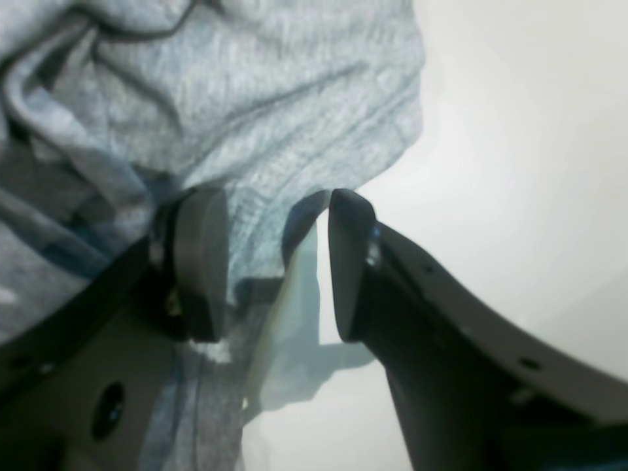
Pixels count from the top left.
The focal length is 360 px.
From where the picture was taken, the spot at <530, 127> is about 15.7 centimeters away.
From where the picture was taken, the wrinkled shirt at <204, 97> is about 9.6 centimeters away.
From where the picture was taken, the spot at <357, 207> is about 8.9 centimeters away.
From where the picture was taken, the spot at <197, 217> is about 7.8 centimeters away.
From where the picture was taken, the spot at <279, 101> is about 10.9 centimeters away.
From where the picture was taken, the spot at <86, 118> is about 8.9 centimeters away.
